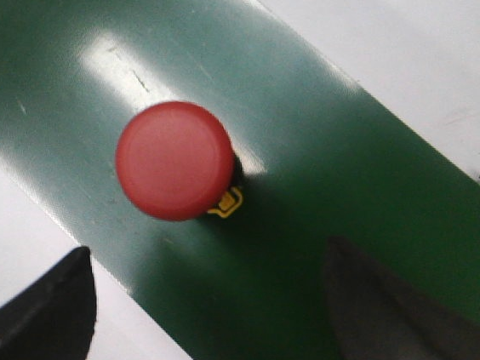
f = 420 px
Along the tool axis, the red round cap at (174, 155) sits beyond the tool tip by 0.01 m.
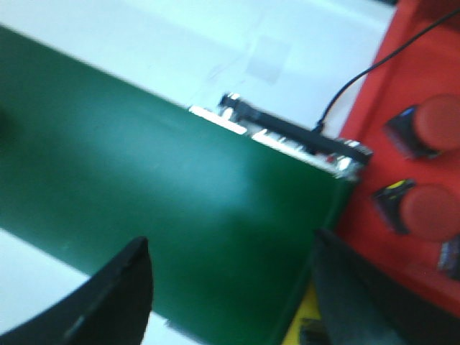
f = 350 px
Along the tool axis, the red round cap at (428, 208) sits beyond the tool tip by 0.10 m.
